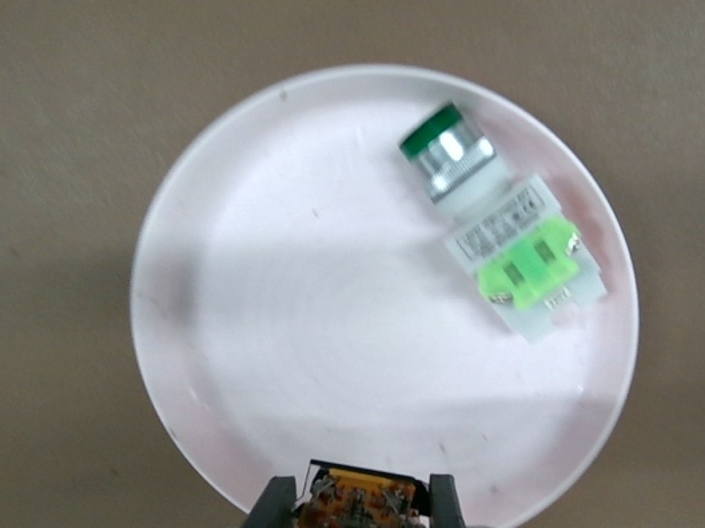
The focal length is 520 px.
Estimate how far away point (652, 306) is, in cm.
19.6
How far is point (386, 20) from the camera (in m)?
0.18
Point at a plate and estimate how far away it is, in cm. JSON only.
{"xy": [311, 324], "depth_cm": 20.7}
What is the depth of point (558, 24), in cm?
17.6
